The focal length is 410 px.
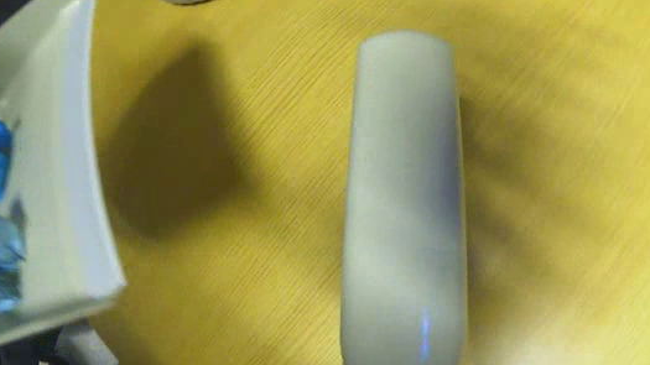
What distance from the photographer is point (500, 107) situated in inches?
6.32

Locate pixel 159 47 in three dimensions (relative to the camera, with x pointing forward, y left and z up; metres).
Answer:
(0.244, 0.119, 0.105)

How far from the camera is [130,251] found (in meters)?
0.223

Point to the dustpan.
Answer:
(56, 171)

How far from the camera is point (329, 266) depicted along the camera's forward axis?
6.94 inches

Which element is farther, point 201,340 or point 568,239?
point 201,340

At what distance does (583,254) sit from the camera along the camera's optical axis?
0.138 m

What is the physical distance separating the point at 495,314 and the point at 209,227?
14.9 cm

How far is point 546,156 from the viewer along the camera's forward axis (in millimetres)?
150

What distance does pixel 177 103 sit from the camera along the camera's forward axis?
0.741 feet

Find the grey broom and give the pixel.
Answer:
[401,222]

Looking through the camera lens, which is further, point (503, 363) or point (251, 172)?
point (251, 172)

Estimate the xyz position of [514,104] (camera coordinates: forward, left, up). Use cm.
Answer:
(15.8, -8.3, 4.1)

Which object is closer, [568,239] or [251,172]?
[568,239]

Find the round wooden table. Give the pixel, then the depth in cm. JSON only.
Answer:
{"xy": [620, 160], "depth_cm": 13.8}

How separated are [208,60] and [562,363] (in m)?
0.262

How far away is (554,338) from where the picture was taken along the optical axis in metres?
0.137

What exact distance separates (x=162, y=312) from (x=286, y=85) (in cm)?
16.0

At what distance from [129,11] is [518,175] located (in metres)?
0.316

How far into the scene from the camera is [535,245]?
0.147m
